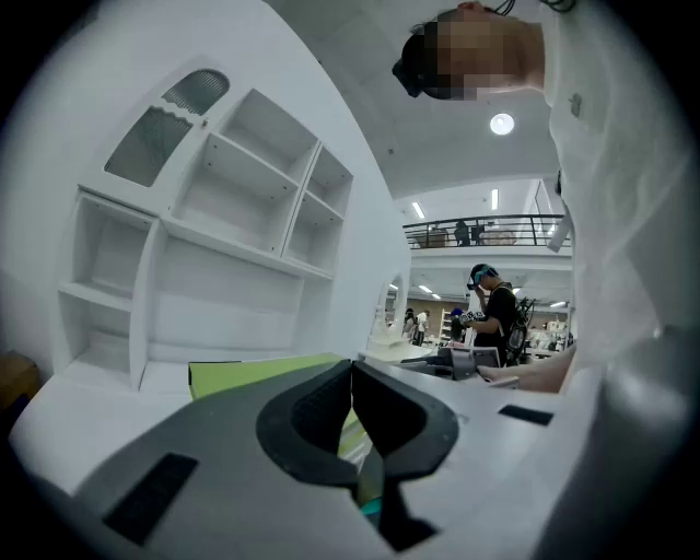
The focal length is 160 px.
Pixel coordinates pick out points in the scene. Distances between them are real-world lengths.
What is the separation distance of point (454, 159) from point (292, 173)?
16.553ft

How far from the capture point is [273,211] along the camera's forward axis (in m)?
0.72

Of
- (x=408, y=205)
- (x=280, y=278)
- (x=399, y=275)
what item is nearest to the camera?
(x=280, y=278)

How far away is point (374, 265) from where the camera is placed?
155.0 centimetres

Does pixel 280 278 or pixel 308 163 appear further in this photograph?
pixel 280 278

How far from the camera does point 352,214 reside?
4.131 ft

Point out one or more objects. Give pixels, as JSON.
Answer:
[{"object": "book", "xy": [253, 373]}, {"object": "person", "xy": [499, 313]}]

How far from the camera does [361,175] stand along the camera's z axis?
134.7cm

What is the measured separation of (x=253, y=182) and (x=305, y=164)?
0.808 ft

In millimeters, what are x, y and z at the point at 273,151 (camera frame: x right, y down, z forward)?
(-405, -681, 699)

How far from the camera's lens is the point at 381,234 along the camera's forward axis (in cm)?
165.2

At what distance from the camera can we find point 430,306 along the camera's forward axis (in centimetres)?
573.9

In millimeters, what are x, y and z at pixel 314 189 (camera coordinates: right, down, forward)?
(-227, -568, 954)

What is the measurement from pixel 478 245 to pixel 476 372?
4.66 meters

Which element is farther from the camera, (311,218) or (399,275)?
(399,275)

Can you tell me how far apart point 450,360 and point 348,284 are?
1.07 m

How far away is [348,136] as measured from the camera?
118.1cm

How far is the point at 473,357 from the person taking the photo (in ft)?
0.56
